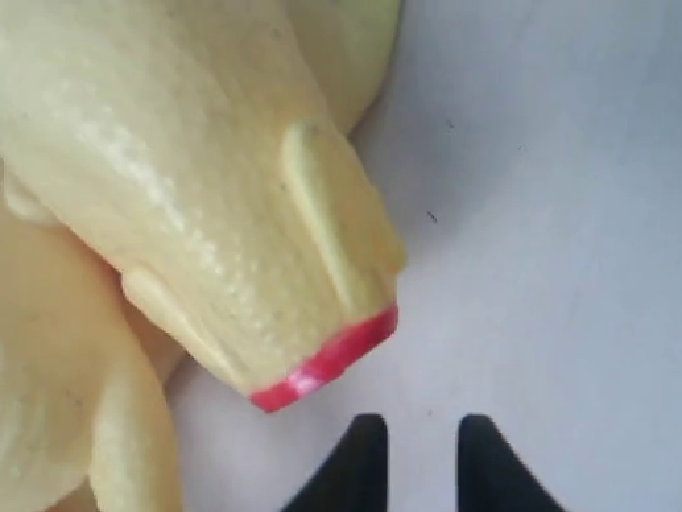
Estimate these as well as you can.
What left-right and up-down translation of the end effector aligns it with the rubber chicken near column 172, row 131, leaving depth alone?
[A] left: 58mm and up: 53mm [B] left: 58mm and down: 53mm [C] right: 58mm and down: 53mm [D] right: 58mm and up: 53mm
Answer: A
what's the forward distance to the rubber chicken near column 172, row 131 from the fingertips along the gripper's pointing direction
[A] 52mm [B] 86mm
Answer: A
